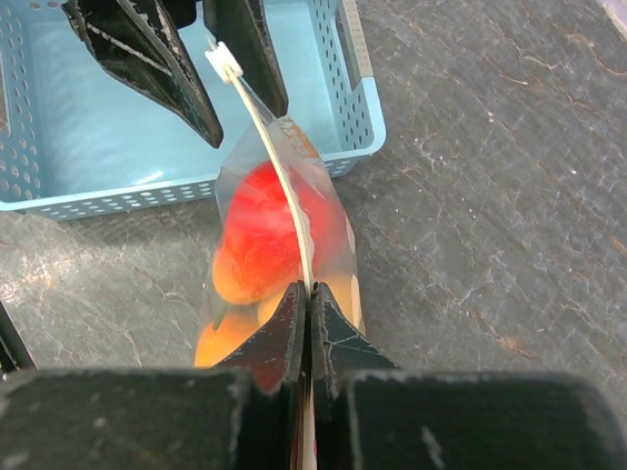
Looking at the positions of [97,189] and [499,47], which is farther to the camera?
[499,47]

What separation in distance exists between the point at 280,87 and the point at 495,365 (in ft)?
1.11

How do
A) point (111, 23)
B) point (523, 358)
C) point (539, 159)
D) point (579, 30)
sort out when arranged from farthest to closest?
1. point (579, 30)
2. point (539, 159)
3. point (523, 358)
4. point (111, 23)

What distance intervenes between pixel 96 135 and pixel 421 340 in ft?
1.16

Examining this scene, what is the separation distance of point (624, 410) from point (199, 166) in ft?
1.56

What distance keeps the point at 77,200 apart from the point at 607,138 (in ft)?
1.74

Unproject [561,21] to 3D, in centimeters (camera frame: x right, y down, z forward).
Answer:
(28.7, -24.7, 49.8)

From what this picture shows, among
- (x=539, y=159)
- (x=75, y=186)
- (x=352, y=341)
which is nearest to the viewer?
(x=352, y=341)

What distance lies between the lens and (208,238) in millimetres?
391

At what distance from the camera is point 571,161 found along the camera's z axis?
46.5cm

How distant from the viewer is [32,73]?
15.30 inches

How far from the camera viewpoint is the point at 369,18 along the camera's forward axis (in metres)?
0.46

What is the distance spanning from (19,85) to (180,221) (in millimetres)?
171

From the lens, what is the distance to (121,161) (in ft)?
1.28

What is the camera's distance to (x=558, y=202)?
453 mm

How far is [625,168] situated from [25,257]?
60.6 cm

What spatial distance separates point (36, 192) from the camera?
34.9cm

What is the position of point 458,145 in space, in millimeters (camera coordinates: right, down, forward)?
(150, -93, 447)

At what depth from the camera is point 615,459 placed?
0.03 meters

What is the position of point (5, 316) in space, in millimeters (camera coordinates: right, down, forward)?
(-256, 67, 356)

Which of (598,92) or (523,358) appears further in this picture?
(598,92)

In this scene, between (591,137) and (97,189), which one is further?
(591,137)

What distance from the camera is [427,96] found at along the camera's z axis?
0.45 metres
